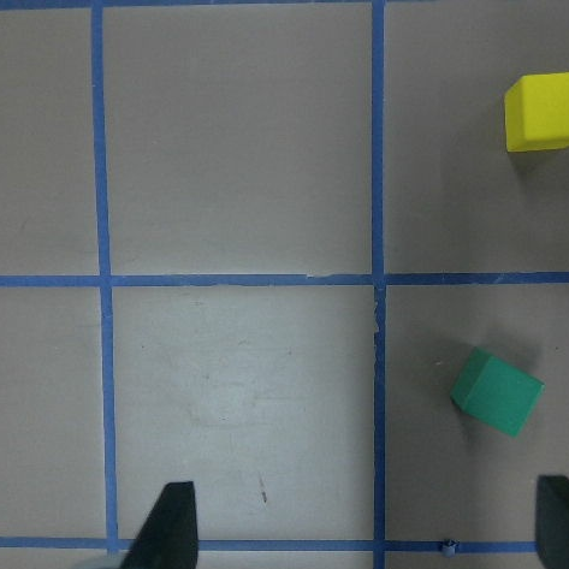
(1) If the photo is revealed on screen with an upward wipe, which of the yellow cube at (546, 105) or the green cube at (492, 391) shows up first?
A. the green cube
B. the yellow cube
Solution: A.
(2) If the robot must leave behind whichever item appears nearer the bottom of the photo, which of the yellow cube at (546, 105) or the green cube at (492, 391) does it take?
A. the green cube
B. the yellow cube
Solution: B.
